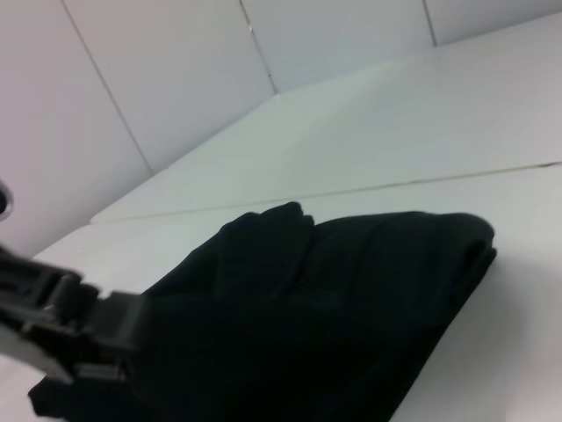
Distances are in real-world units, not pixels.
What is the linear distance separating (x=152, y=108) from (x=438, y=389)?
2.914 feet

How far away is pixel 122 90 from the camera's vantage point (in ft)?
3.25

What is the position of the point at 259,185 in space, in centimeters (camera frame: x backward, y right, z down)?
(-69.0, -3.5, -3.6)

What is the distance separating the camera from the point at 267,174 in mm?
717

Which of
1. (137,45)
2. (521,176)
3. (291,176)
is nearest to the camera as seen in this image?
(521,176)

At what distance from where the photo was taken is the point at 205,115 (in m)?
1.12

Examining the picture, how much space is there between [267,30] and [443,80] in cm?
52.8

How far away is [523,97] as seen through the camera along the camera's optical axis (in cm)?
59.0

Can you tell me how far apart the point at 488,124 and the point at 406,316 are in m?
0.34

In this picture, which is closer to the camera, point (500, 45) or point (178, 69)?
point (500, 45)

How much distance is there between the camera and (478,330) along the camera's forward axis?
28.8cm

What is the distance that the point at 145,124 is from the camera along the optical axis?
1.02 metres

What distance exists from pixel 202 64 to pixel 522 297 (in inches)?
37.29

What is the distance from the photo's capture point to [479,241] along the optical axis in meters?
0.32

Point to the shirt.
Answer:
(342, 298)

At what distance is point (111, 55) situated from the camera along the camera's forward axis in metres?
0.97

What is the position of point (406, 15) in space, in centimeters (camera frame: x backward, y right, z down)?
(-100.9, 22.5, -37.1)

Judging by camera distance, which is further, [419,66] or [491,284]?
[419,66]
